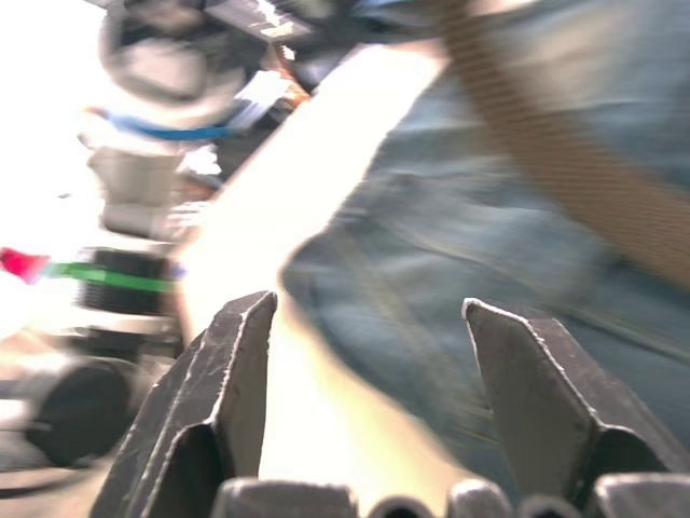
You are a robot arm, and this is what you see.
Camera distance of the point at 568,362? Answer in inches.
2.7 inches
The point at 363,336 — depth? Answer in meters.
0.248 meters
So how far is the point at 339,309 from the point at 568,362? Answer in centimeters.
21.4 centimeters
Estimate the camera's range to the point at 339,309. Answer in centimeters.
27.7 centimeters
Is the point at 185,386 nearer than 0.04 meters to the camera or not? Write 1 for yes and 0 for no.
0
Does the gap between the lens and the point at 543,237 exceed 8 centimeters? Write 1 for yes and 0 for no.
1
